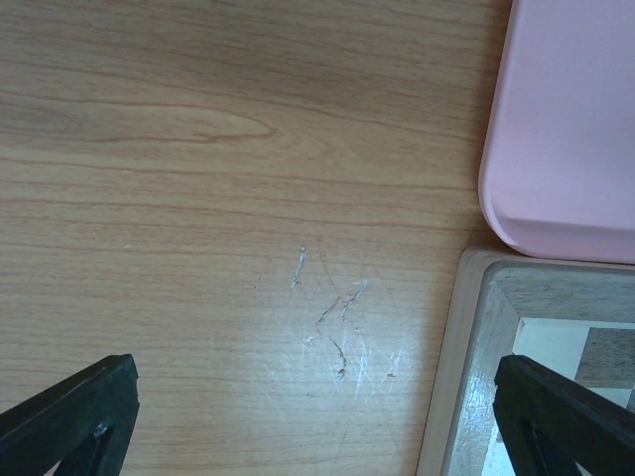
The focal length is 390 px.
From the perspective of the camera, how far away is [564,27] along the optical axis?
15.6 centimetres

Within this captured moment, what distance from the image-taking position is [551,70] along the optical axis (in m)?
0.160

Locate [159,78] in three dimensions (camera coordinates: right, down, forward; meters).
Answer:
(-0.059, -0.062, 0.148)

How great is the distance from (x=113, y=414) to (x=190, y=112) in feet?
0.366

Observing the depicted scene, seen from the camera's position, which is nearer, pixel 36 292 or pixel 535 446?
pixel 535 446

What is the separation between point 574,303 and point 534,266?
0.087ft

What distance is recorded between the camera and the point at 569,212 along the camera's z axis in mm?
176

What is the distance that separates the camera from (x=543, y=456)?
0.079m

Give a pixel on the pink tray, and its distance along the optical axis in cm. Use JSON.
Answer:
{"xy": [566, 129], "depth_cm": 16.6}

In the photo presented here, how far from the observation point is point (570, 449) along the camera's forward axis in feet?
0.224

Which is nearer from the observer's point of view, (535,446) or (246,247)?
(535,446)

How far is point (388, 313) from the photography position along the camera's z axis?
0.182 m

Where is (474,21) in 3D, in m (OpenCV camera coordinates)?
(0.064, -0.088, 0.154)

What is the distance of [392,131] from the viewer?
161 mm

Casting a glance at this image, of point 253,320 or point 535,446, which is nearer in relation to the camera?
point 535,446

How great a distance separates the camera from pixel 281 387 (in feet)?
0.614

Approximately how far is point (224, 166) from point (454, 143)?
98 mm
